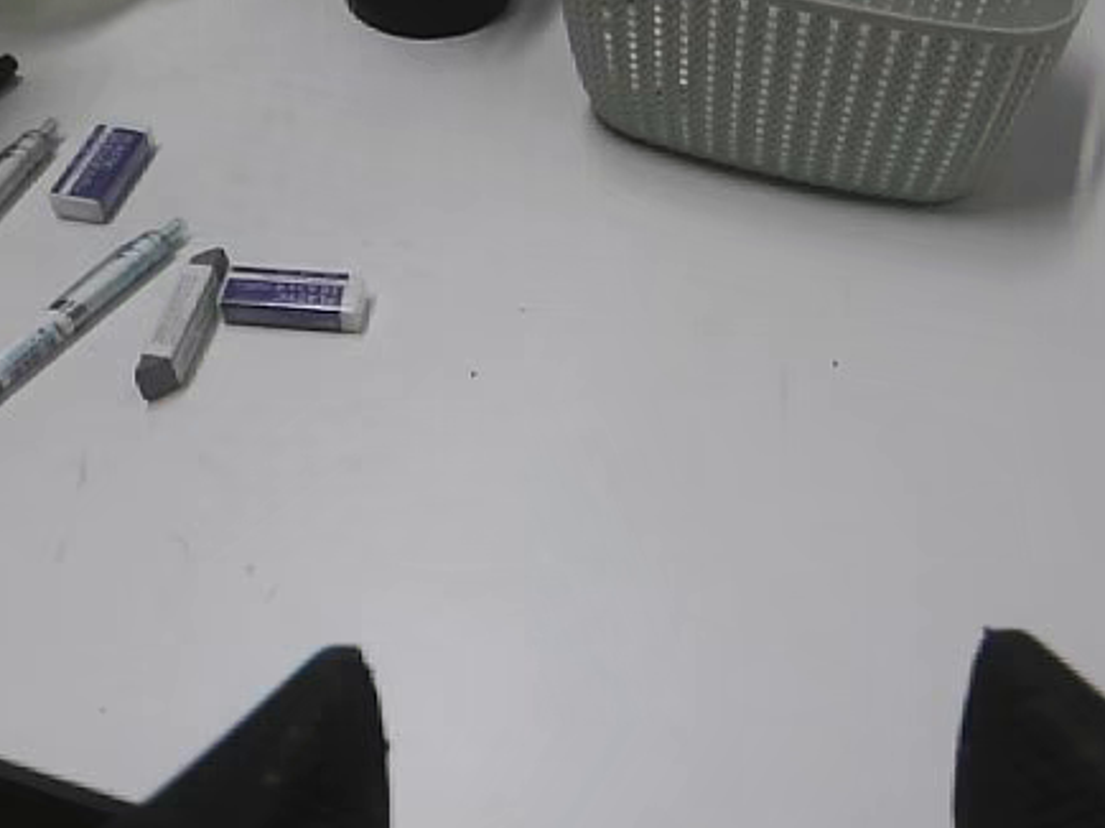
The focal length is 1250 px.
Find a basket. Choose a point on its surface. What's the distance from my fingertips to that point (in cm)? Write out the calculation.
Where the fingertips would meet: pixel (681, 737), depth: about 12.1 cm
Basket: pixel (859, 52), depth: about 45.1 cm
Ahead = object depth - fingertip depth = 45.1 - 12.1 = 33.0 cm
Right of the fingertips: about 6.1 cm
Down from the fingertips: about -17.8 cm
Distance = sqrt(ahead^2 + right^2 + down^2) = sqrt(33.0^2 + 6.1^2 + (-17.8)^2) = 38.0 cm
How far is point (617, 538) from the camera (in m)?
0.403
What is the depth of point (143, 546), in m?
0.392
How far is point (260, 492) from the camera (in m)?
0.407
